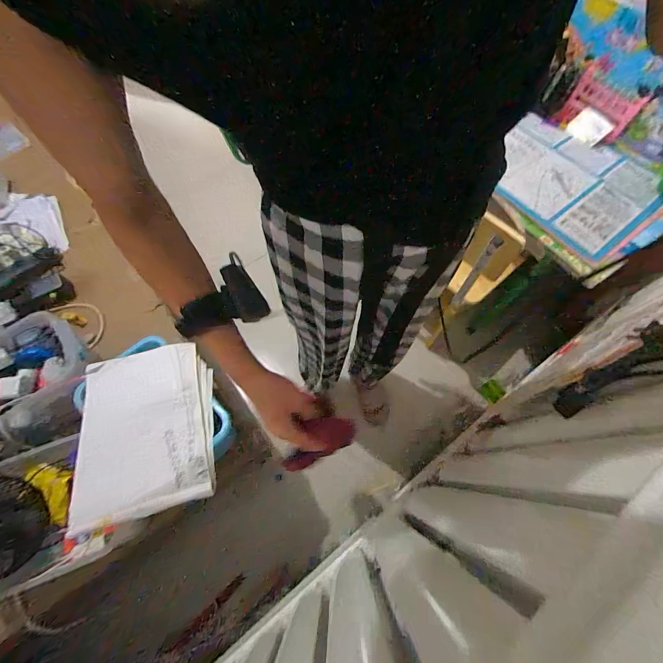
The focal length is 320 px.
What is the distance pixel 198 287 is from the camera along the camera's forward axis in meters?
0.36

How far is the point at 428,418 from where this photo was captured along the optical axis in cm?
114.7

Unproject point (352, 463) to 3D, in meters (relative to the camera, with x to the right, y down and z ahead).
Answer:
(0.079, 0.490, 1.170)

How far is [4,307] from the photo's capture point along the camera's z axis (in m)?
0.79

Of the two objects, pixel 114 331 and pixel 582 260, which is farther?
pixel 114 331

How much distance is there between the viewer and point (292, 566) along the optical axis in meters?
0.91

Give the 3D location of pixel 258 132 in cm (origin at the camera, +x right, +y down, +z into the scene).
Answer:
(-6.5, -17.7, 28.2)

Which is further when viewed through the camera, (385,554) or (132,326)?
(132,326)

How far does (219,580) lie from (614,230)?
1275mm

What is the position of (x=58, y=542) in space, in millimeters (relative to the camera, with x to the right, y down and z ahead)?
(-497, 383, 575)

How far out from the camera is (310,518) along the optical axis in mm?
1011

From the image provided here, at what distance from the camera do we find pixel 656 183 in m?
0.79

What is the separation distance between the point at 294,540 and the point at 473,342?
0.91m

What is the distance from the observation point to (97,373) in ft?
2.00

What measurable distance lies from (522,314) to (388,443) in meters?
0.65

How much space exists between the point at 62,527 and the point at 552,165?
1374 mm

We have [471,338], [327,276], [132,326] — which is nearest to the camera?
[327,276]

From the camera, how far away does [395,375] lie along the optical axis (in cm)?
121.3

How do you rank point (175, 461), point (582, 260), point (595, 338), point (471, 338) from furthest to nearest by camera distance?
1. point (471, 338)
2. point (595, 338)
3. point (582, 260)
4. point (175, 461)

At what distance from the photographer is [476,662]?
17.62 inches

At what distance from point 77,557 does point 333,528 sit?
68.2 cm

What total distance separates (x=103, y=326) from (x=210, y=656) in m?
0.83

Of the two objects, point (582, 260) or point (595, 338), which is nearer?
point (582, 260)
